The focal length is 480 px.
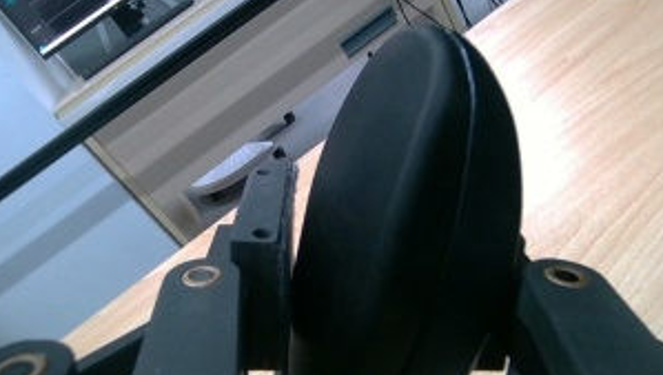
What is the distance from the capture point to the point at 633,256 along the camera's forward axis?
275mm

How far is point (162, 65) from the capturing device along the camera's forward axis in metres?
1.093

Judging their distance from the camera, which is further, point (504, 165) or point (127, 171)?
point (127, 171)

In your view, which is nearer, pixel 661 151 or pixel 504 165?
pixel 504 165

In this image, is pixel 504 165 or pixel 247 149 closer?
pixel 504 165

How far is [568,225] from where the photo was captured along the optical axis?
0.312m

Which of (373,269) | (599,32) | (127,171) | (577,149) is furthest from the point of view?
(127,171)

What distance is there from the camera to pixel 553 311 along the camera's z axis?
68mm

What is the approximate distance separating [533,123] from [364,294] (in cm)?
38.1

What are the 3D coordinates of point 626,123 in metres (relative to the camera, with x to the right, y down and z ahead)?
(0.211, -0.046, 0.354)

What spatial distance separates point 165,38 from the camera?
1338 mm

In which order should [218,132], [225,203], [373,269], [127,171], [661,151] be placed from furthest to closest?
[225,203]
[218,132]
[127,171]
[661,151]
[373,269]

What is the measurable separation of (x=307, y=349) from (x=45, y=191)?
1.465 m

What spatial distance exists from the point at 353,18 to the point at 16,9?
44.70 inches

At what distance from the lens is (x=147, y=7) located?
1973 millimetres

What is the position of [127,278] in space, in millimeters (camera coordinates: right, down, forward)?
(-647, 288, 1497)

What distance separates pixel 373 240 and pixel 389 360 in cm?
1.7

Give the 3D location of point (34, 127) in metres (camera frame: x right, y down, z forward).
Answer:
(-0.817, -0.164, 1.269)

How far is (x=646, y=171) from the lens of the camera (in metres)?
0.313

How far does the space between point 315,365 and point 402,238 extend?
28mm

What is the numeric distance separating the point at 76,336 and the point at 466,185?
0.587 metres

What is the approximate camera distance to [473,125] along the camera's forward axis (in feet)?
0.229

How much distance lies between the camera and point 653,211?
290 millimetres
